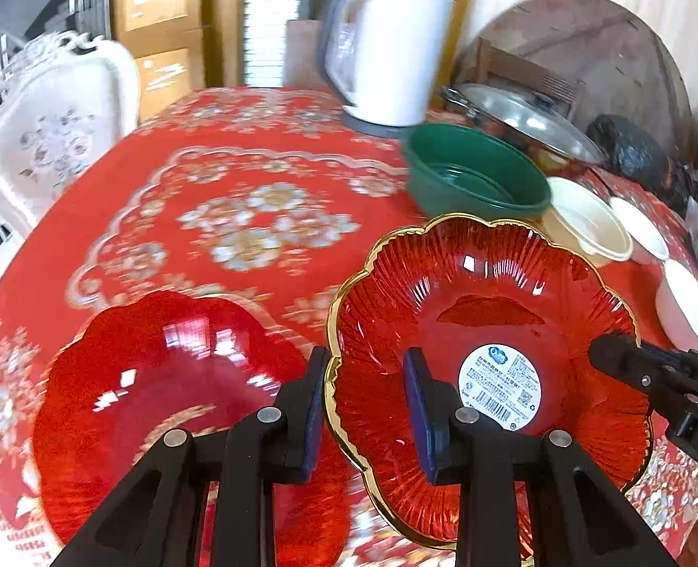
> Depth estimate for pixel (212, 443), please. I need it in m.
About 0.072 meters from the camera.
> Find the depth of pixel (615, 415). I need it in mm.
Roughly 105 millimeters.
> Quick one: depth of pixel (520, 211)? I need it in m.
Depth: 0.249 meters.
